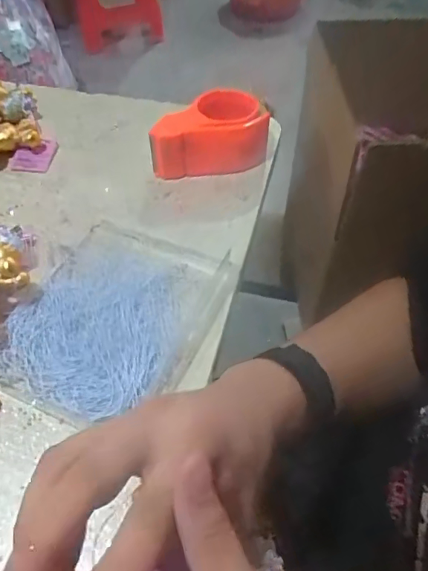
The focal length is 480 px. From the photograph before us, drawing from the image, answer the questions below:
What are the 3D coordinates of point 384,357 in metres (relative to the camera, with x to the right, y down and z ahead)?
(0.134, 0.057, 0.379)

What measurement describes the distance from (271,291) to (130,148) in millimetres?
348

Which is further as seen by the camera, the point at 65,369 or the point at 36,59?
the point at 36,59

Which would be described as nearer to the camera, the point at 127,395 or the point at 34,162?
the point at 127,395

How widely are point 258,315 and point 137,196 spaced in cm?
75.0

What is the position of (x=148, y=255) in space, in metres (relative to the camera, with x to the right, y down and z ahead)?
(-0.071, -0.032, 0.511)

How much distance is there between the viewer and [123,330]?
43.6 cm

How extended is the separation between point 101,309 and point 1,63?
137.6 cm

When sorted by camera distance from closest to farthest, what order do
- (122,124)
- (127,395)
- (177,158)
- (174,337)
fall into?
(127,395) < (174,337) < (177,158) < (122,124)

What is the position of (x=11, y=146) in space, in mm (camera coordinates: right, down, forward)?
(-259, -178, 606)

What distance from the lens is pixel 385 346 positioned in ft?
1.243

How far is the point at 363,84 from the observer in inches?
28.03

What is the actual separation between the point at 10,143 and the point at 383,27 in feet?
1.726

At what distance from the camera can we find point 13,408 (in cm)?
40.0

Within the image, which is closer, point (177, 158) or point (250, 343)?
point (177, 158)

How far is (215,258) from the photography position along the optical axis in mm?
513

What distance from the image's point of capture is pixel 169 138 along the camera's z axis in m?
0.551

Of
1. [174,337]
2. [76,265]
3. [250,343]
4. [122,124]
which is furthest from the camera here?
[250,343]

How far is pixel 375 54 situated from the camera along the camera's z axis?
688 millimetres

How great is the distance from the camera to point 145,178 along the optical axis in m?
0.597

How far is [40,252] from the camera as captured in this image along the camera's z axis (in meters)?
0.508

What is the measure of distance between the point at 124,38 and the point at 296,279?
6.864 feet

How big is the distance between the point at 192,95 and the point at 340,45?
2.064 meters
